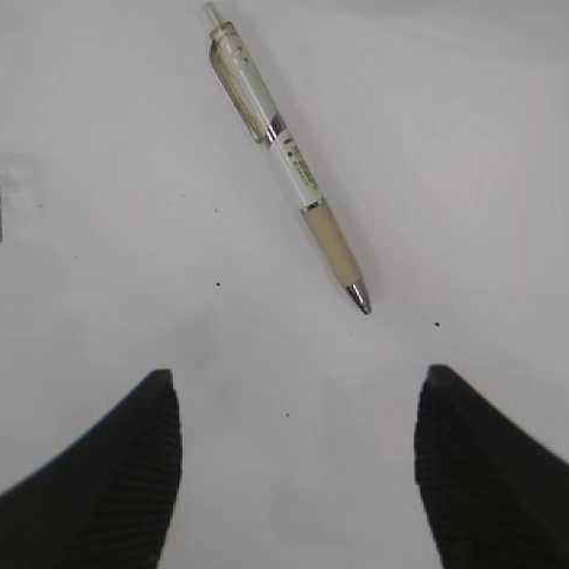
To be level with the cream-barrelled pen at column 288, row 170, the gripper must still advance 142 millimeters.
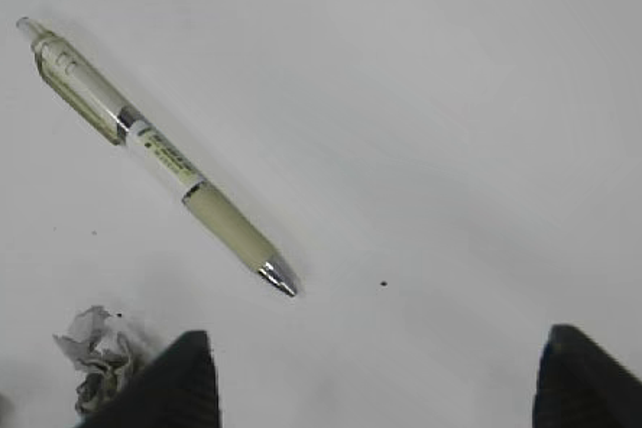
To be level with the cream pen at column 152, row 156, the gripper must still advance 150 millimeters.
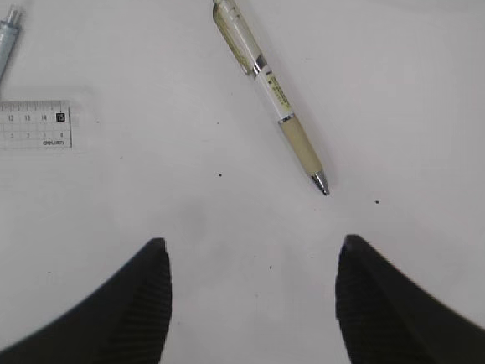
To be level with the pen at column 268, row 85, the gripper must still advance 143 millimeters.
